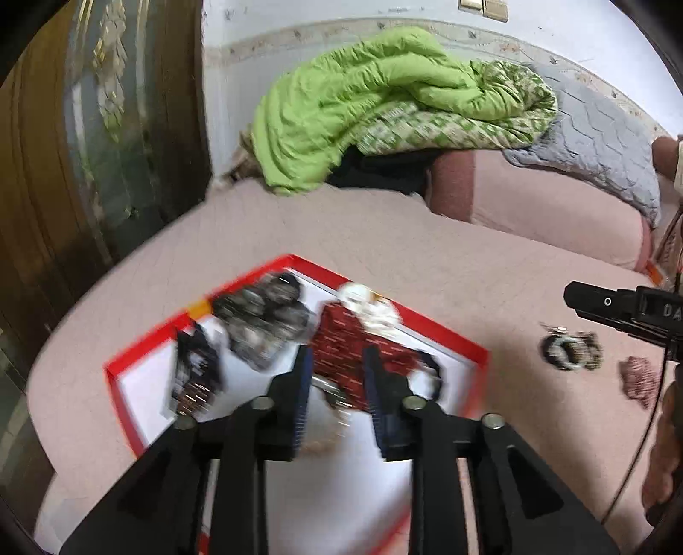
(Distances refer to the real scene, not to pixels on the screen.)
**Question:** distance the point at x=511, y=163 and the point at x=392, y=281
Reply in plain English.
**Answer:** Best guess: 18.3in.

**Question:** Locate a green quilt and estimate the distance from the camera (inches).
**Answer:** x=376, y=103, 21.4in

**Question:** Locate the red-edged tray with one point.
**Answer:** x=444, y=337

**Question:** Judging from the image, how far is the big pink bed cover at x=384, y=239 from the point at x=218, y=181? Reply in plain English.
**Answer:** Estimated: 21.1in.

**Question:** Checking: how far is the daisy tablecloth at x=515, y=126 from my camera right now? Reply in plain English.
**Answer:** I don't see any daisy tablecloth in this image.

